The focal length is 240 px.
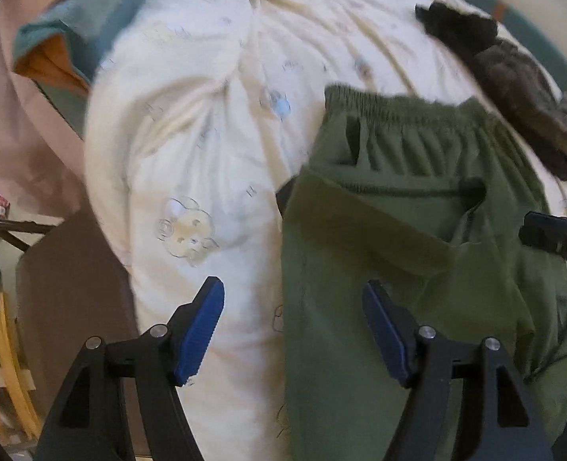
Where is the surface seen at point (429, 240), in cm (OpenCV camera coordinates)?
(10.1, 0.8, 14.7)

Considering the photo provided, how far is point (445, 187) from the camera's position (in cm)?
19.8

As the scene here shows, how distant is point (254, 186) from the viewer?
0.203 meters

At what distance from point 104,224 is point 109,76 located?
14.3cm

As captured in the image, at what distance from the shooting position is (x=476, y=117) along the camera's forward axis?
239 mm

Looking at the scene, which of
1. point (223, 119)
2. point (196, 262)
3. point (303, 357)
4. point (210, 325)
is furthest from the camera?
point (223, 119)

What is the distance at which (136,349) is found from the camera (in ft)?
0.214

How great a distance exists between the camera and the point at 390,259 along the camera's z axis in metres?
0.166

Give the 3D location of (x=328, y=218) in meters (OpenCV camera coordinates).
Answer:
(0.030, -0.008, 0.162)

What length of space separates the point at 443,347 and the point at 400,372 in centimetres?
1.7

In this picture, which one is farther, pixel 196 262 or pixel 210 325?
pixel 196 262

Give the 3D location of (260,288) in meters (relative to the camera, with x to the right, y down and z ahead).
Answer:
(-0.017, 0.043, 0.178)

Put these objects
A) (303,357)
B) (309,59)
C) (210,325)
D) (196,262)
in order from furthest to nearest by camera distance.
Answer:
(309,59)
(196,262)
(303,357)
(210,325)

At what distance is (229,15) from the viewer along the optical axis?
10.79 inches

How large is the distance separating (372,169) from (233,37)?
27.3 centimetres

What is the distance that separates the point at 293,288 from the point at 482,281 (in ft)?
0.601

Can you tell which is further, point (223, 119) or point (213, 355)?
point (223, 119)

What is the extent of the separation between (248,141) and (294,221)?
0.101 metres

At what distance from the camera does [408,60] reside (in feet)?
0.963

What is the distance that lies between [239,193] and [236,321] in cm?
10.2

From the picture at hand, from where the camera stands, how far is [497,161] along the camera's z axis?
0.706 feet

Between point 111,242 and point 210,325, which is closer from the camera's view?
point 210,325

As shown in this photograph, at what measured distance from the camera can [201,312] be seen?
0.087 m
